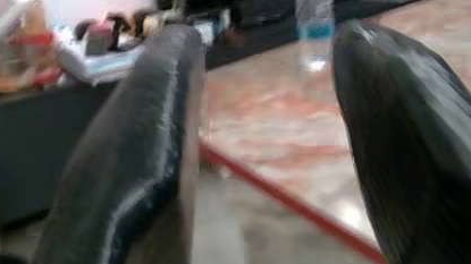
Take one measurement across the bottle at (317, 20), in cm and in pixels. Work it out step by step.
Real size ~ 6.1 cm
Opposite edges: (296, 22), (333, 19)
Apparent size = sqrt((333 - 296)**2 + (22 - 19)**2) = 37 px
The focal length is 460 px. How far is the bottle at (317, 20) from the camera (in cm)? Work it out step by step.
Depth = focal length * real size / apparent size = 460 * 6.1 / 37 = 75.8 cm
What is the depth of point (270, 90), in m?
0.640
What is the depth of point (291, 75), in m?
0.678
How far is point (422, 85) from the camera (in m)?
0.067
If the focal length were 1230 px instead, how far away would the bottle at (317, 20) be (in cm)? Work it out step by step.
Depth = focal length * real size / apparent size = 1230 * 6.1 / 37 = 202.8 cm
